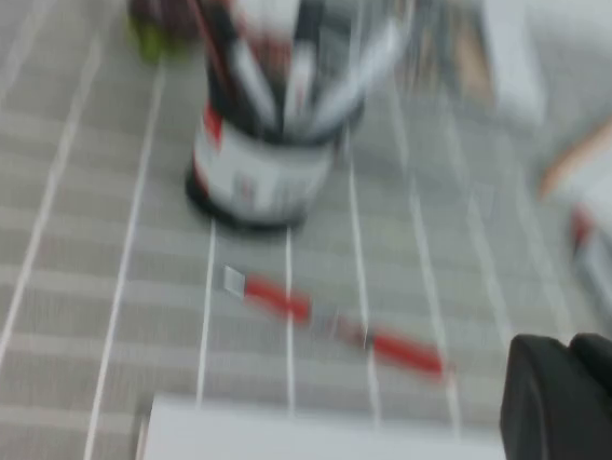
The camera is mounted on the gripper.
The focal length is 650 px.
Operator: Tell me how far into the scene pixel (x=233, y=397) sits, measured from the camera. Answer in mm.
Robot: 336
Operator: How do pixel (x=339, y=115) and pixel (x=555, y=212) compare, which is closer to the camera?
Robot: pixel (x=339, y=115)
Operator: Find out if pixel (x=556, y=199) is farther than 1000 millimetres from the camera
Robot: nope
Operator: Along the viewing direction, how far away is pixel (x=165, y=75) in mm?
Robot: 498
